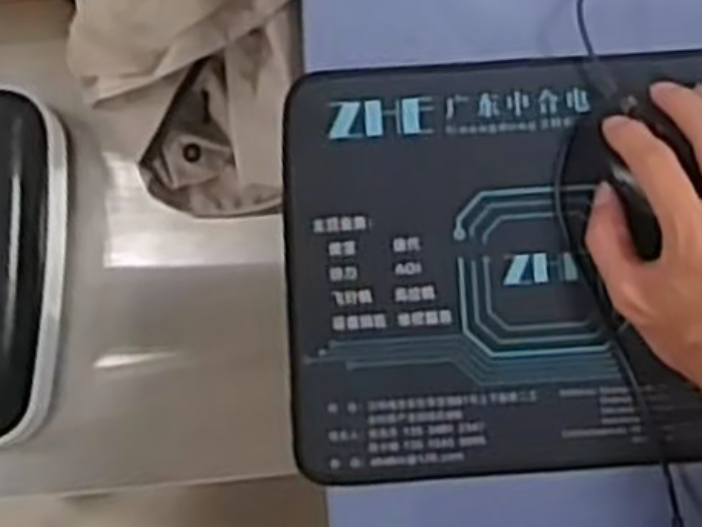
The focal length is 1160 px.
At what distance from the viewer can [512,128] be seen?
1.920ft

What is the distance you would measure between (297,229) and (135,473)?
1.243 ft

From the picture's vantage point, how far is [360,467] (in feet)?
1.862

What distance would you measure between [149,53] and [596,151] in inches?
13.61

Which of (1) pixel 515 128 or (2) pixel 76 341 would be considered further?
(2) pixel 76 341

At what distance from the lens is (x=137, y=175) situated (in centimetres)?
88.5

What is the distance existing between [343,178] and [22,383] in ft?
1.174

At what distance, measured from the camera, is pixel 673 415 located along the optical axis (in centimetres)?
55.4

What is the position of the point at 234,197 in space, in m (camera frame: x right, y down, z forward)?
(-0.085, -0.048, 0.875)

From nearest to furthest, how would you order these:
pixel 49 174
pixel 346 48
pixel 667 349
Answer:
pixel 667 349 < pixel 346 48 < pixel 49 174

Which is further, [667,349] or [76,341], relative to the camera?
[76,341]

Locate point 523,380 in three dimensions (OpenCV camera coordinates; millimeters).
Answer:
(85, 58, 567)

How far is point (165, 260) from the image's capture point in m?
0.892

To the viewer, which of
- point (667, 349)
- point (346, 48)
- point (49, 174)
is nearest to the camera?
point (667, 349)

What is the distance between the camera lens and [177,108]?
0.849 m

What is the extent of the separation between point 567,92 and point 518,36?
4.7 centimetres

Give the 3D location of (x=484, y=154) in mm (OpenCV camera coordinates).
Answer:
(68, -55, 585)

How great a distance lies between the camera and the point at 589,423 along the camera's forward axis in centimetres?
56.1

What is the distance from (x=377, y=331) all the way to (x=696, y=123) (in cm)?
18.4

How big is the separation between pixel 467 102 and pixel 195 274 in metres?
0.370

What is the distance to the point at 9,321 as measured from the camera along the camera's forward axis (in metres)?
0.833

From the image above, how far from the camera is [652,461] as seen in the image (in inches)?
21.81

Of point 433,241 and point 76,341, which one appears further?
point 76,341
